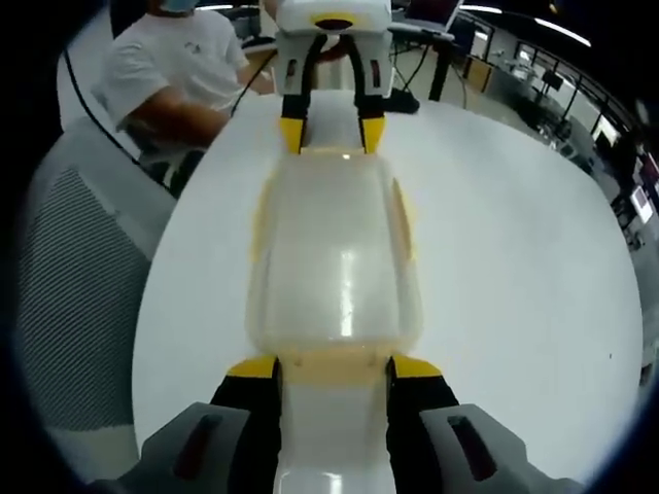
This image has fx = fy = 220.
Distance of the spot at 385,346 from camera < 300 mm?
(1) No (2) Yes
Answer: 2
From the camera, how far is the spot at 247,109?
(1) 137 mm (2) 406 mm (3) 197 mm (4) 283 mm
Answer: 4
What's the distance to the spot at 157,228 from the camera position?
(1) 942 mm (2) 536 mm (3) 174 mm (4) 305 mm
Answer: 3
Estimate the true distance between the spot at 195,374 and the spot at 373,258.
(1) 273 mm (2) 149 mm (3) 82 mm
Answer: 2
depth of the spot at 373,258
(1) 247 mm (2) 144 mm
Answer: 2
